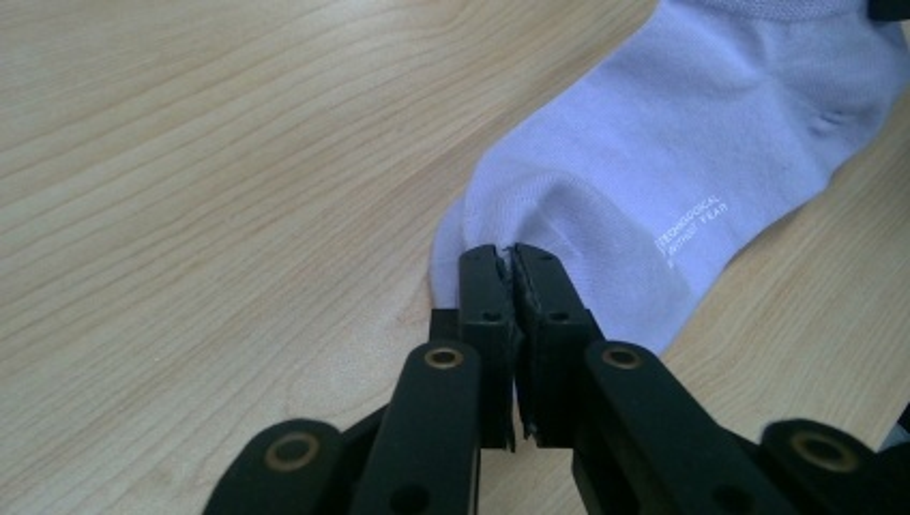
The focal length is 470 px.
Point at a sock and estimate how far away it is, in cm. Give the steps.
Location: (702, 134)
Edge pixels: (579, 79), (746, 244)
Apparent span = √((746 - 579)² + (244 - 79)²) = 235 px
Actual span ≈ 8.5 cm
Distance = focal length · actual span / apparent span = 470 · 8.5 / 235 = 17.0 cm
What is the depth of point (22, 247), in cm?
14.4
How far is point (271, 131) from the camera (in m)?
0.172
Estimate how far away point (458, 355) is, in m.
0.070
